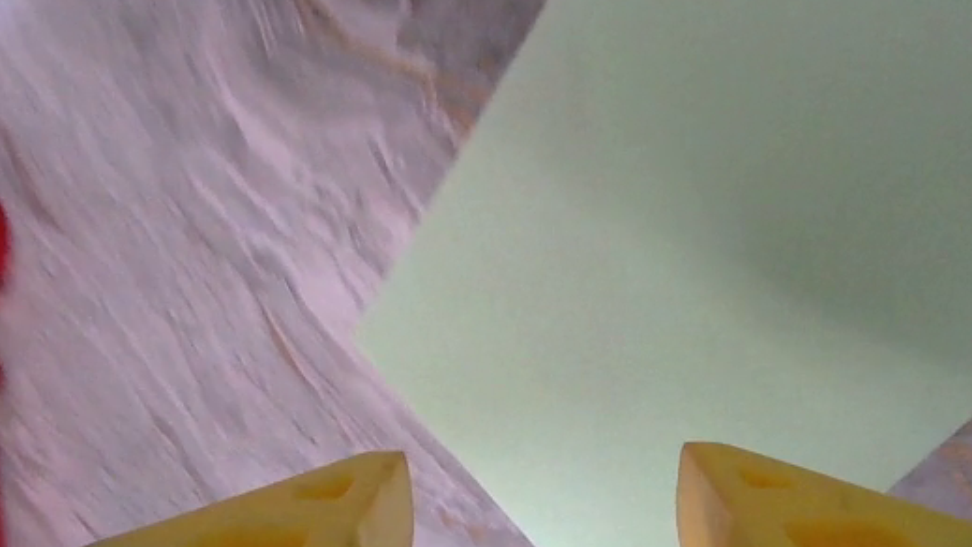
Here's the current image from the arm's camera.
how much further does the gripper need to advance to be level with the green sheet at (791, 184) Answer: 1.8 inches
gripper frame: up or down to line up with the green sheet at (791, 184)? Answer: up
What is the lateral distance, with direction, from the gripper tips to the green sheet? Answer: right 1.7 inches
